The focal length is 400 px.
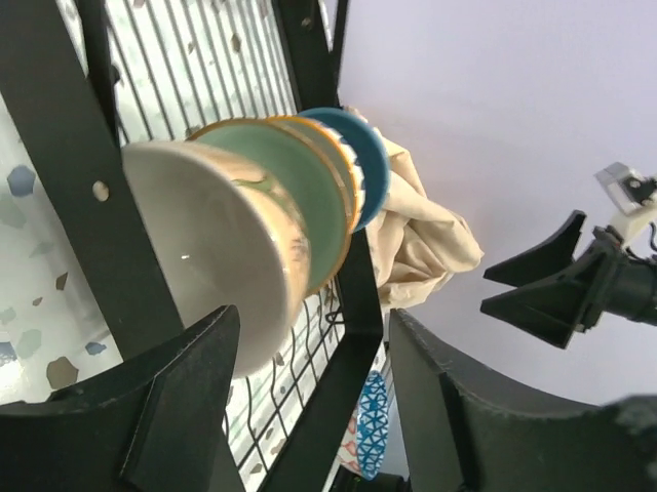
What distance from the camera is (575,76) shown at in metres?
0.536

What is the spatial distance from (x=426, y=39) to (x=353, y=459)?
0.567 meters

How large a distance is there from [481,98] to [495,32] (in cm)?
8.8

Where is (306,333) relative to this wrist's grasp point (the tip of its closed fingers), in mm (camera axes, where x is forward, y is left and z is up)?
(292, 23, -68)

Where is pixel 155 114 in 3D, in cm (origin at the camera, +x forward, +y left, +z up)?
(27.0, 12.2, 9.2)

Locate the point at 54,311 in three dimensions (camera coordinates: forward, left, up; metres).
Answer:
(0.201, 0.143, -0.031)

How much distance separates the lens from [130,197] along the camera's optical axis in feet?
0.528

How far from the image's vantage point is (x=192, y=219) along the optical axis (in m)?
0.164

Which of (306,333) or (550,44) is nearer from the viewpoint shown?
(306,333)

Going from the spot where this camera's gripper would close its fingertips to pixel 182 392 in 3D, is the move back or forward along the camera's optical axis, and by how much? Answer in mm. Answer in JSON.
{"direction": "back", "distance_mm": 56}

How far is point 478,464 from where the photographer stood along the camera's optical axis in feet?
0.200

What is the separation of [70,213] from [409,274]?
1.457ft

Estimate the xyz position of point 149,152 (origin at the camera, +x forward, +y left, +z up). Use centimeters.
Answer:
(15.8, 7.4, 3.9)

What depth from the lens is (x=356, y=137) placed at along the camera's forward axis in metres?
0.343

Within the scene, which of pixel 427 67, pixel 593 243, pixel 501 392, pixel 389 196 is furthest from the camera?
pixel 427 67

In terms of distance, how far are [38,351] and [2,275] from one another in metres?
0.040

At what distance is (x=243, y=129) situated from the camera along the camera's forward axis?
8.89 inches

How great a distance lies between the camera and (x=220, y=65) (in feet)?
1.106

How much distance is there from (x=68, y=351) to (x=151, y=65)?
7.45 inches

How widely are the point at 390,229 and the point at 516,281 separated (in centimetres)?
16.7

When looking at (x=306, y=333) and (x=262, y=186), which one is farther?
(x=306, y=333)

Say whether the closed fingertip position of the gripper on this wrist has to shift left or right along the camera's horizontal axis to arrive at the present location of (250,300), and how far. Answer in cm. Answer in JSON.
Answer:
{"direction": "left", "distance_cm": 2.7}

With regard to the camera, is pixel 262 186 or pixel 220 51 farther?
pixel 220 51

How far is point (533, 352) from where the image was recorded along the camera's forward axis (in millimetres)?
675

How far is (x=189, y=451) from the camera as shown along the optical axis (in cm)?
9.7

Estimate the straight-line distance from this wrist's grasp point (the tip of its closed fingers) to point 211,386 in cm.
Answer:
4.6

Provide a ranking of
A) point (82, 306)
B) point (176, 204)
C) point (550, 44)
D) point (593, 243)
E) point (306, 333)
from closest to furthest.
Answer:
1. point (176, 204)
2. point (82, 306)
3. point (593, 243)
4. point (306, 333)
5. point (550, 44)
